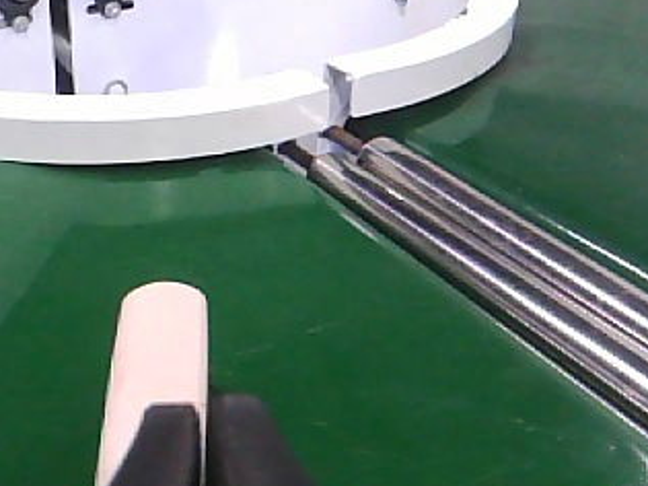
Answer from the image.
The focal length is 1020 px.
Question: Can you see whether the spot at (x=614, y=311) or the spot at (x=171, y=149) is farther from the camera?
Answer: the spot at (x=171, y=149)

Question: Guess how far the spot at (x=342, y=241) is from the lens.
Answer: around 59.7 cm

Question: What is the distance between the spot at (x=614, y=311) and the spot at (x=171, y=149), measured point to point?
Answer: around 28.3 cm

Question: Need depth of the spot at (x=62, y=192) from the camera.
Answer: around 62.2 cm

